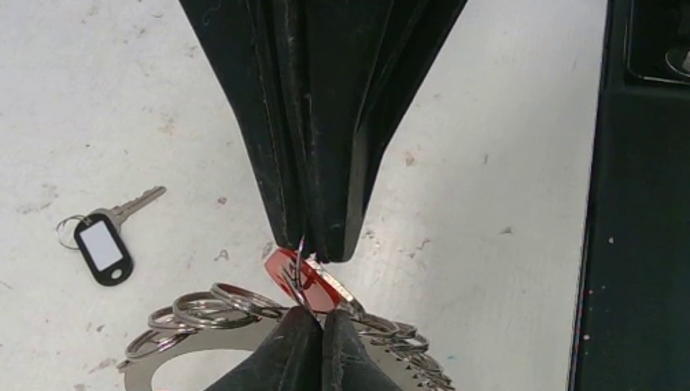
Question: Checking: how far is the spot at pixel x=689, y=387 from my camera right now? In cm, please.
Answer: 24.9 cm

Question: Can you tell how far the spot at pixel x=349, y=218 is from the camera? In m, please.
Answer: 0.128 m

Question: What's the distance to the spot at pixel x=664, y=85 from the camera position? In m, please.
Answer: 0.361 m

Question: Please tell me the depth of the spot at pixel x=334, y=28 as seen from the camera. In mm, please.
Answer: 102 mm

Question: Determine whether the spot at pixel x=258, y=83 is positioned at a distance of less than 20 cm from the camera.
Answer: Yes

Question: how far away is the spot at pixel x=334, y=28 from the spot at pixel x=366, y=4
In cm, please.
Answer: 0.7 cm

